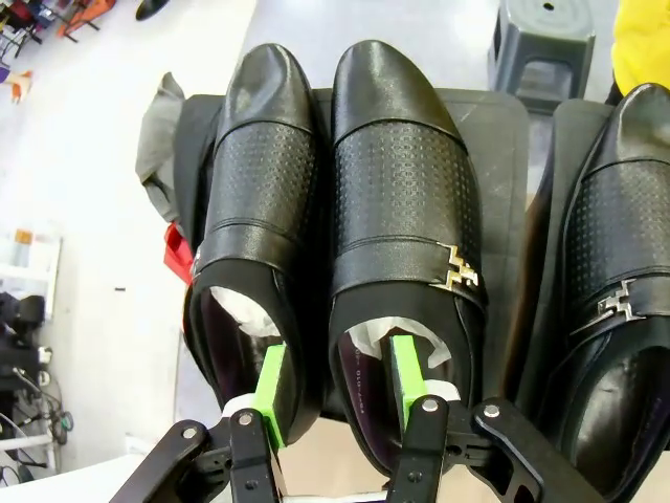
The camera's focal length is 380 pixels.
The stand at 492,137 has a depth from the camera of 23 cm.
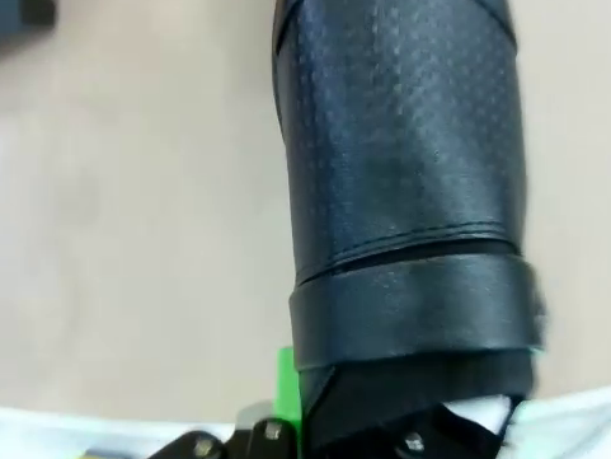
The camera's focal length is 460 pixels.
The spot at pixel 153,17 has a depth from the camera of 38 cm.
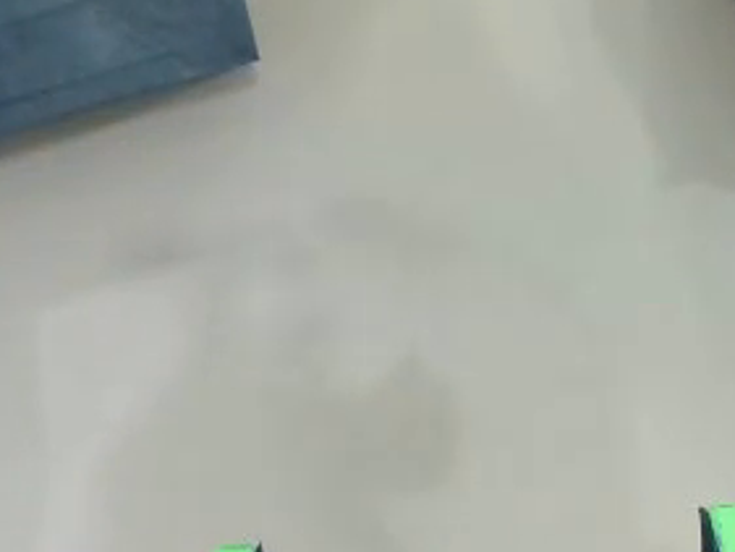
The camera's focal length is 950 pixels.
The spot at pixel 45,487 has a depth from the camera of 41 cm.
